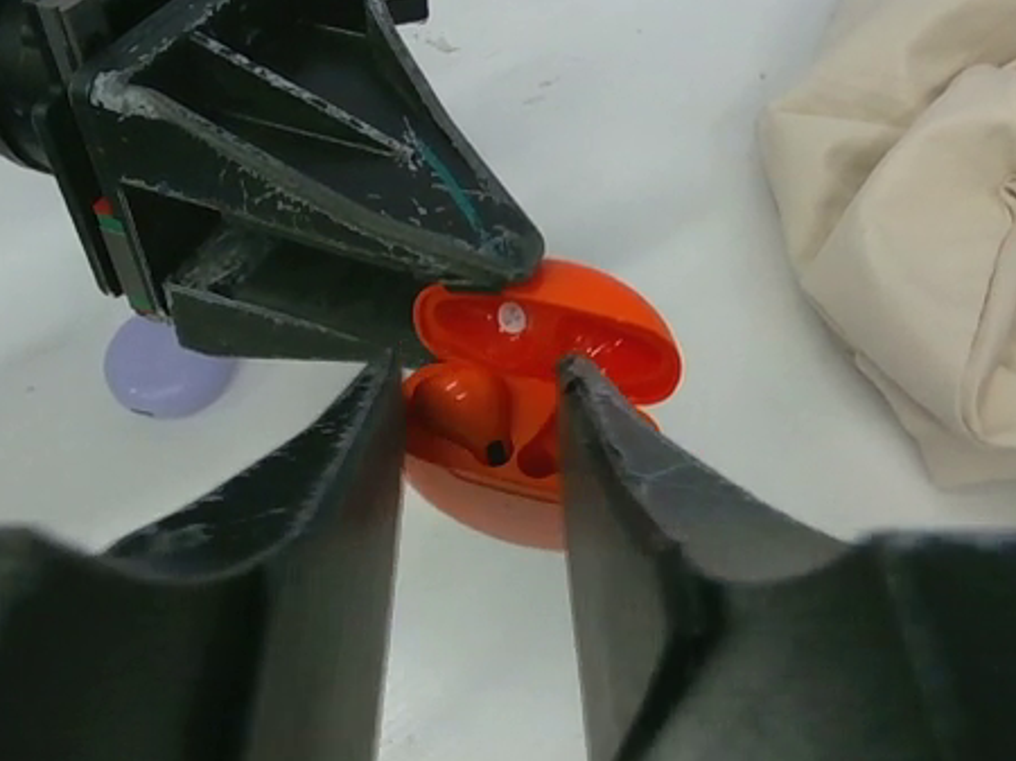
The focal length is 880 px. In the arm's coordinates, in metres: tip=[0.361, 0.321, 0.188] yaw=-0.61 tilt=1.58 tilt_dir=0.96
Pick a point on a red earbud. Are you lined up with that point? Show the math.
Red earbud: pixel (459, 403)
Going straight down, the gripper lands at: (481, 372)
Offset right in the image: about -0.004 m
Offset up in the image: about -0.005 m
Image right, in the arm's axes = (cos(yaw), sin(yaw)) = (cos(-0.61), sin(-0.61)) = (0.820, -0.573)
Image up, in the arm's axes = (-sin(yaw), cos(yaw)) = (0.573, 0.820)
Move = offset right * image right + offset up * image up = -0.004 * (0.820, -0.573) + (-0.005) * (0.573, 0.820) = (-0.006, -0.002) m
Goal = tip + move = (0.361, 0.321) + (-0.006, -0.002) = (0.355, 0.319) m
Length of the move = sqrt((-0.006)^2 + (-0.002)^2) = 0.006 m
Lined up (within 0.02 m)? 0.006 < 0.02, so yes
